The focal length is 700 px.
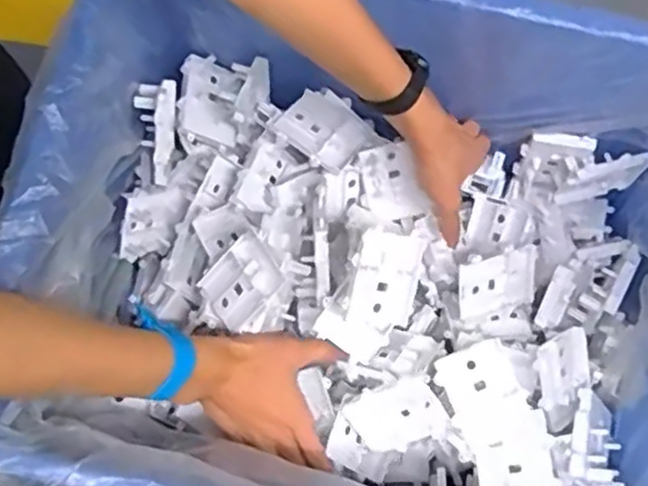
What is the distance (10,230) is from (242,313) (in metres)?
0.20

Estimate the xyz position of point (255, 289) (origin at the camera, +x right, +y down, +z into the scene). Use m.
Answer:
(-0.057, 0.039, 0.582)

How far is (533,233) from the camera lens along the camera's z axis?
0.69m

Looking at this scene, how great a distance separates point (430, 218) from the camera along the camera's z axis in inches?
25.99

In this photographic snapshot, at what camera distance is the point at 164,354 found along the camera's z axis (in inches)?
18.98

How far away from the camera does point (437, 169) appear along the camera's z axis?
1.892 feet

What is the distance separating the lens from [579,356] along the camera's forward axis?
64.1 centimetres

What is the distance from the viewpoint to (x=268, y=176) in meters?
0.65

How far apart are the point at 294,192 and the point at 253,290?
0.373ft

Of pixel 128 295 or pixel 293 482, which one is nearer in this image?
pixel 293 482

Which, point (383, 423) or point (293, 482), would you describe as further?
point (383, 423)

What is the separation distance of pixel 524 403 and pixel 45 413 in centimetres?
38.4

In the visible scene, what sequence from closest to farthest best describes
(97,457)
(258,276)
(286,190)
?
(97,457)
(258,276)
(286,190)

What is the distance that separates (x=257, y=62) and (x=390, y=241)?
215 millimetres

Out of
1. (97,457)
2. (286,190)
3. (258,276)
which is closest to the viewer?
(97,457)

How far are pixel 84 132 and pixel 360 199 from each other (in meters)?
0.27

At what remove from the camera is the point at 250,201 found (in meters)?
0.64

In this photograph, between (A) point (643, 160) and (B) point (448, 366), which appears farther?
(A) point (643, 160)

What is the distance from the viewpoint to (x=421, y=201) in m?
0.66

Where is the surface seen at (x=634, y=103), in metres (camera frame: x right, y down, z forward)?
(0.259, -0.116, 0.589)

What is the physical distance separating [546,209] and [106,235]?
426mm

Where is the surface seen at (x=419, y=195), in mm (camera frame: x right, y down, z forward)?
(89, -44, 655)

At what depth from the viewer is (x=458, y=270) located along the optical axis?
65.7 centimetres
